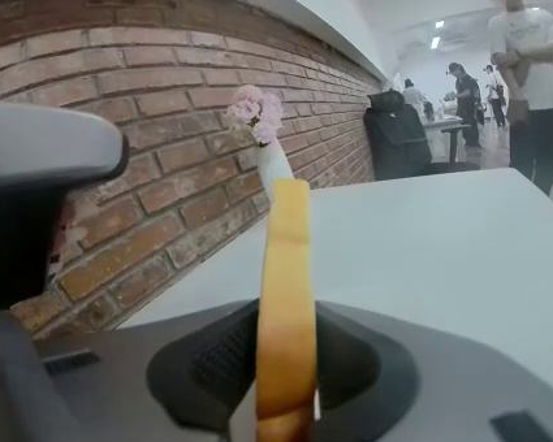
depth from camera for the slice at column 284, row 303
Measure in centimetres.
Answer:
8cm
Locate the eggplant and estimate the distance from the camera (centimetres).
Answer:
There isn't an eggplant in this view.
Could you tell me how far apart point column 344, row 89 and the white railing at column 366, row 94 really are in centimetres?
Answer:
This image doesn't seem to have a white railing in it.
